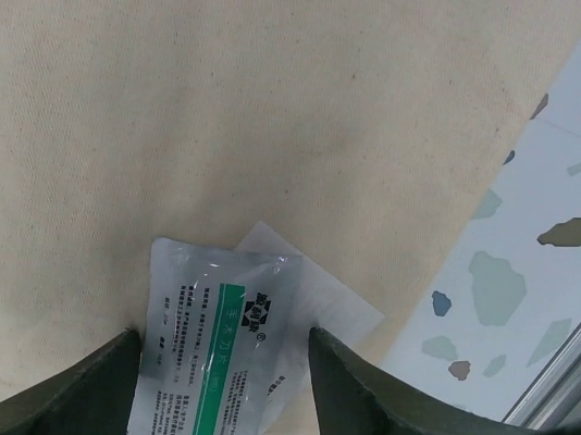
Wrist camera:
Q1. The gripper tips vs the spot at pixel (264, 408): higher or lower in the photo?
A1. Higher

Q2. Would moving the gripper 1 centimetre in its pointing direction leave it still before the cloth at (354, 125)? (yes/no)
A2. Yes

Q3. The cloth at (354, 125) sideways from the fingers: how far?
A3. Right: 39 millimetres

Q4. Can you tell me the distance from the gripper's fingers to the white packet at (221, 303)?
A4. 18 millimetres

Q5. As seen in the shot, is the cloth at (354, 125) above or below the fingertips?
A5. Above

